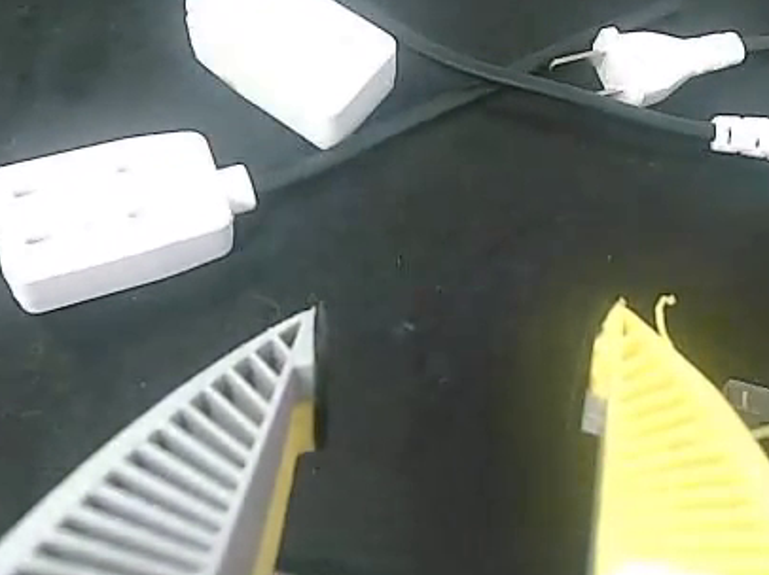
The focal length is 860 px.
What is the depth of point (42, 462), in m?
0.179
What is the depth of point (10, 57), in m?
0.221
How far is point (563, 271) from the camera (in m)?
0.206
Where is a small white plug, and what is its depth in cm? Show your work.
Position in the image: (643, 65)
Edges: (646, 105), (649, 33)
Size in the image = √((649 − 646)² + (105 − 33)²) = 72 px
Physical size ≈ 2.0 cm
Distance = focal length × physical size ÷ size in the image = 860 × 2.0 ÷ 72 = 23.9 cm
